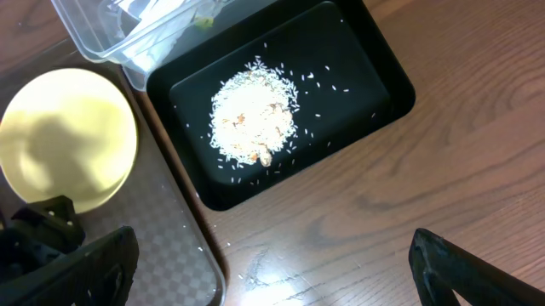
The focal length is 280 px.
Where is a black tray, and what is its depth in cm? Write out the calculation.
Pixel: (318, 34)
Edge pixels: (175, 146), (381, 36)
Span in the image = √((381 − 175)² + (146 − 36)²) = 234 px
True span ≈ 27.8 cm
Distance from the camera = focal length × true span ÷ span in the image = 280 × 27.8 ÷ 234 = 33.3 cm
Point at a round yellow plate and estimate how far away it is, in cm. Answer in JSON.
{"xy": [69, 126], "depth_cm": 36.9}
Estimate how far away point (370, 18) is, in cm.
31.6
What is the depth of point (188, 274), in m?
0.352
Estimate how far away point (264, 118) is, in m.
0.350
